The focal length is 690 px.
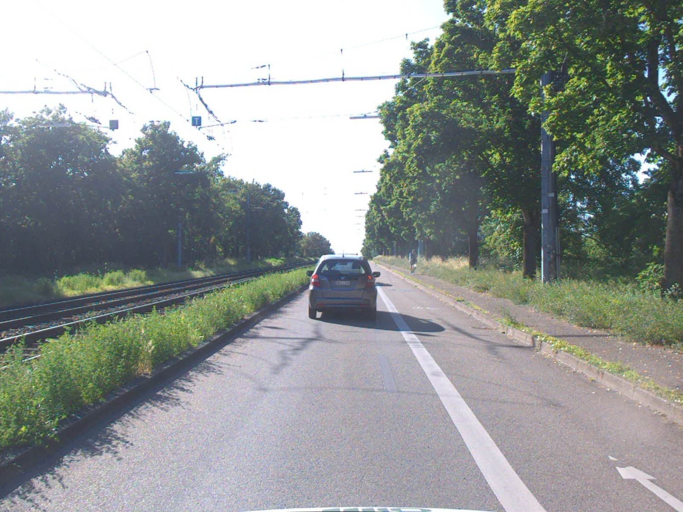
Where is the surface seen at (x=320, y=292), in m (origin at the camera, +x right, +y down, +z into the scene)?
(-0.47, 0.80, 15.78)

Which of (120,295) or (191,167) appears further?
(191,167)

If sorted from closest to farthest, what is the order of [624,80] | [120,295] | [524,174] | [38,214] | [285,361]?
[285,361] → [624,80] → [524,174] → [120,295] → [38,214]

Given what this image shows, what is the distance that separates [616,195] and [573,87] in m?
22.6

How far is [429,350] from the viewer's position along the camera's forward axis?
37.2 feet

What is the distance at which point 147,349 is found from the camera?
821 centimetres

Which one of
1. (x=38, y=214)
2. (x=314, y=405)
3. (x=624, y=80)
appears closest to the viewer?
(x=314, y=405)

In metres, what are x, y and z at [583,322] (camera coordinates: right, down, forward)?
(4.85, 1.27, 13.84)

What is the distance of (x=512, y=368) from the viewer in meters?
9.68

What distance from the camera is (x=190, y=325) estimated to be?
1035 cm

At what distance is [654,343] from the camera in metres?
10.9

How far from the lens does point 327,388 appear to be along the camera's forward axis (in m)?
8.00

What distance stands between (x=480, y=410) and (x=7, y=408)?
4363 mm

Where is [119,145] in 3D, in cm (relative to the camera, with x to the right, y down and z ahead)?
(-2172, -1027, 6723)

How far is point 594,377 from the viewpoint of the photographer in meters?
9.03

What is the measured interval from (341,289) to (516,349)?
16.8ft

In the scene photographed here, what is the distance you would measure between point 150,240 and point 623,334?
73.1m

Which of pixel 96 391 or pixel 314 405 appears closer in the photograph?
pixel 96 391

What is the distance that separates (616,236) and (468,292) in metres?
8.80

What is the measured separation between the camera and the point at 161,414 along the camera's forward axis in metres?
6.61

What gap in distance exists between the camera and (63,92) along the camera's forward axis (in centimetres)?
2379

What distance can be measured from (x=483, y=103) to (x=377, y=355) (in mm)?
20417

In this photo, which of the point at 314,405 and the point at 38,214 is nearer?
the point at 314,405
